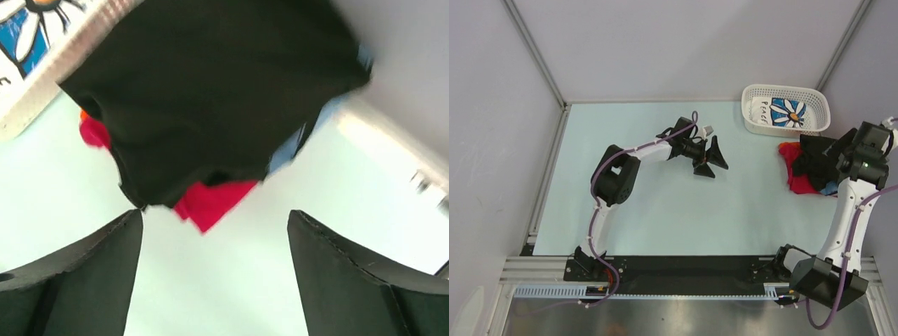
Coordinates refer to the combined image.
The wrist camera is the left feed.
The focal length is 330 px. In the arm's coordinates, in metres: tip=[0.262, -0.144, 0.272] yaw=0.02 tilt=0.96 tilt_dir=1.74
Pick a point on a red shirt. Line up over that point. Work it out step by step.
Red shirt: at (215, 205)
Spot straight below the gripper: (264, 203)
Offset right in the picture ≈ -0.047 m
Offset up in the picture ≈ -0.001 m
Picture right, in the arm's axes = (cos(yaw), sin(yaw)) = (cos(0.02), sin(0.02)) = (1.000, 0.020)
Picture up, in the arm's axes = (-sin(yaw), cos(yaw)) = (-0.020, 1.000)
Move = offset right × picture right + offset up × picture up = -0.047 × (1.000, 0.020) + (-0.001) × (-0.020, 1.000) = (-0.047, -0.002) m
Goal = tip + move = (0.262, -0.144) + (-0.047, -0.002) = (0.215, -0.146) m
Distance to move = √((-0.047)² + (-0.002)²) = 0.047 m
Already lined up (within 0.02 m)? 0.047 ≥ 0.02, so no
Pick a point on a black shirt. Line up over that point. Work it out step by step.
Black shirt: at (214, 82)
Spot straight below the gripper: (264, 203)
Offset right in the picture ≈ -0.025 m
Offset up in the picture ≈ 0.100 m
Picture right, in the arm's axes = (cos(yaw), sin(yaw)) = (cos(0.02), sin(0.02)) = (1.000, 0.020)
Picture up, in the arm's axes = (-sin(yaw), cos(yaw)) = (-0.020, 1.000)
Move = offset right × picture right + offset up × picture up = -0.025 × (1.000, 0.020) + 0.100 × (-0.020, 1.000) = (-0.027, 0.100) m
Goal = tip + move = (0.262, -0.144) + (-0.027, 0.100) = (0.235, -0.044) m
Distance to move = √((-0.027)² + 0.100²) = 0.104 m
Already lined up (within 0.02 m)? 0.104 ≥ 0.02, so no
